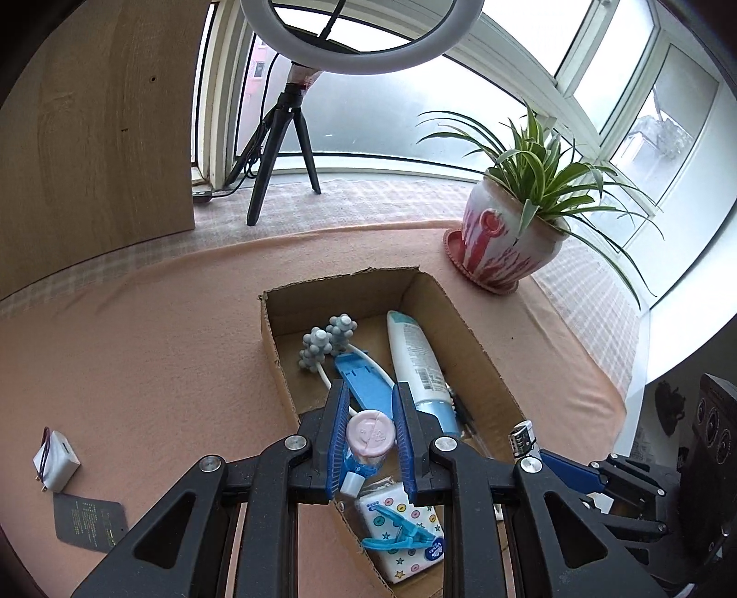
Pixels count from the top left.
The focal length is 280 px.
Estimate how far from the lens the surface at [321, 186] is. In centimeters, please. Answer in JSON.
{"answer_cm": 45.8}
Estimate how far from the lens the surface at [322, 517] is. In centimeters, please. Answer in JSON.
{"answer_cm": 17.5}
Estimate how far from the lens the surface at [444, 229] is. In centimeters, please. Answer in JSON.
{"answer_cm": 48.3}
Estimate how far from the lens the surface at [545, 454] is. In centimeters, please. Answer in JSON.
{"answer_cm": 14.0}
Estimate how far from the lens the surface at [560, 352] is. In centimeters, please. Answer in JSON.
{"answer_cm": 38.8}
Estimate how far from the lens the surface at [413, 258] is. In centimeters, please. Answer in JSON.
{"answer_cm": 39.9}
